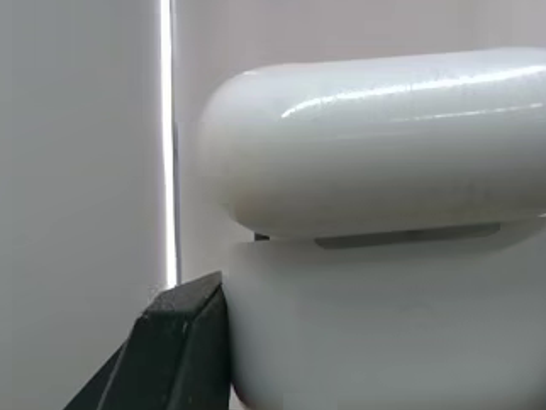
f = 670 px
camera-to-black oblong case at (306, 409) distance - no black oblong case in view
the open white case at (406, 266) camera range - 85 millimetres
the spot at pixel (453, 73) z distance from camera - 77 millimetres
